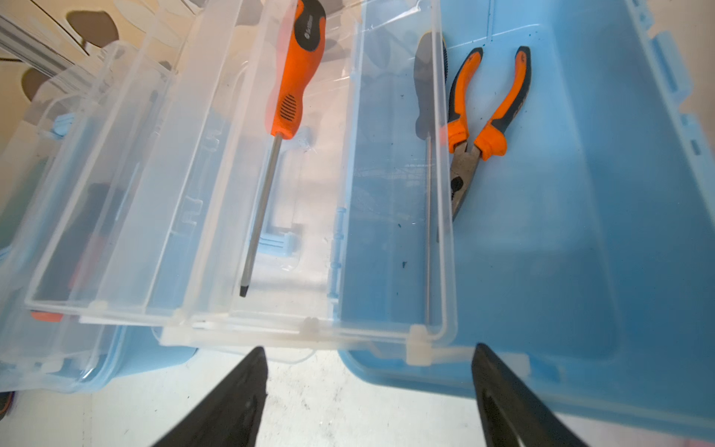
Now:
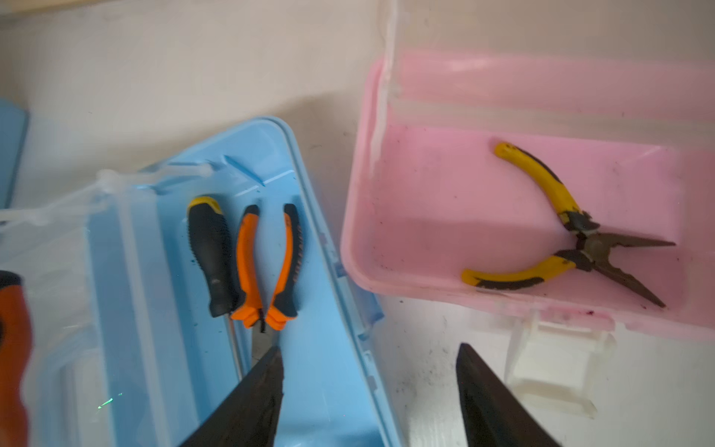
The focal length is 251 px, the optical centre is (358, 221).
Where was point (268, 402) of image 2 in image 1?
on the gripper
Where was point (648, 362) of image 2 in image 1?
out of view
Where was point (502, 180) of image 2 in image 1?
out of view
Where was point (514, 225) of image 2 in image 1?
out of view
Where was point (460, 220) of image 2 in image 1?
out of view
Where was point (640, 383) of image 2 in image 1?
out of view
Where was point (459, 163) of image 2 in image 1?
out of view
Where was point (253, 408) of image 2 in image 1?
on the gripper
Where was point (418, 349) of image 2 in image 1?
out of view
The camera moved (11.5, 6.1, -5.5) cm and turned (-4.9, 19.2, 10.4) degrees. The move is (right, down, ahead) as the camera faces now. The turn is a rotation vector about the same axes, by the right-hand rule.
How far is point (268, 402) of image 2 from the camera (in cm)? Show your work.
Match in image 1: it moves with the camera, so can't triangulate
Depth by eye ≈ 8.2 cm
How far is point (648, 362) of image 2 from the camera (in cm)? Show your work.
Match in image 1: out of view, so can't triangulate
Depth by eye ≈ 19.0 cm
